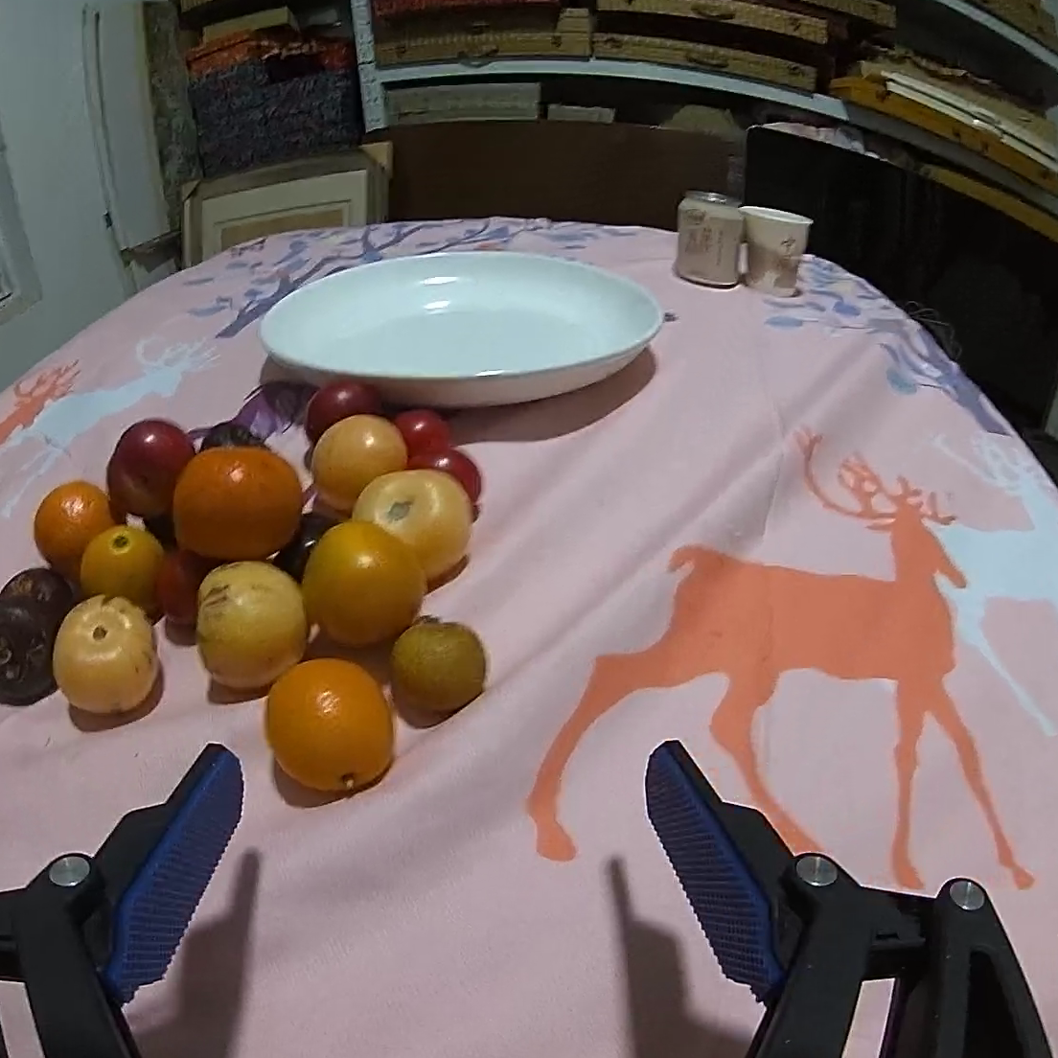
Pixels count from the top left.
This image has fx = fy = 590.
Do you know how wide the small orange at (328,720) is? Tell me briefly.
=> 0.035 m, roughly.
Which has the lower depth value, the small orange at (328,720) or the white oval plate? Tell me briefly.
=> The small orange is closer.
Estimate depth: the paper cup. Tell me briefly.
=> Estimated at 0.416 m.
